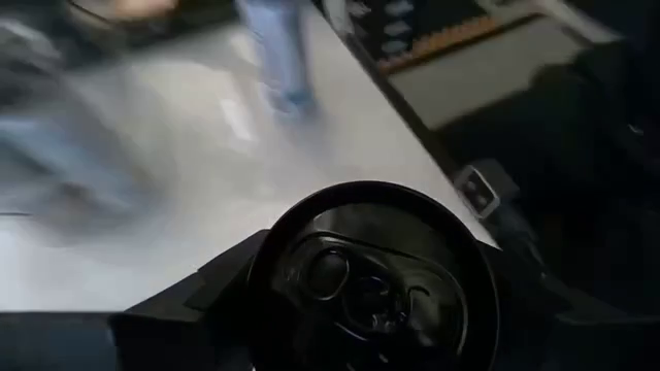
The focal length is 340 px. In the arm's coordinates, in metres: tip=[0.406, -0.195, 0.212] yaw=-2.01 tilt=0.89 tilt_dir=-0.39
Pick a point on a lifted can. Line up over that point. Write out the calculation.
Lifted can: pixel (373, 277)
Where the gripper would land: (363, 246)
Error right in the picture ≈ 0.001 m
Error up in the picture ≈ -0.017 m
Picture right, in the arm's axes = (cos(yaw), sin(yaw)) = (cos(-2.01), sin(-2.01)) = (-0.425, -0.905)
Picture up, in the arm's axes = (-sin(yaw), cos(yaw)) = (0.905, -0.425)
Move = error right × picture right + error up × picture up = 0.001 × (-0.425, -0.905) + (-0.017) × (0.905, -0.425) = (-0.016, 0.006) m
Target = tip + move = (0.406, -0.195) + (-0.016, 0.006) = (0.390, -0.189) m
Distance to move = √((-0.016)² + 0.006²) = 0.017 m
Lined up already (within 0.02 m)? 0.017 < 0.02, so yes
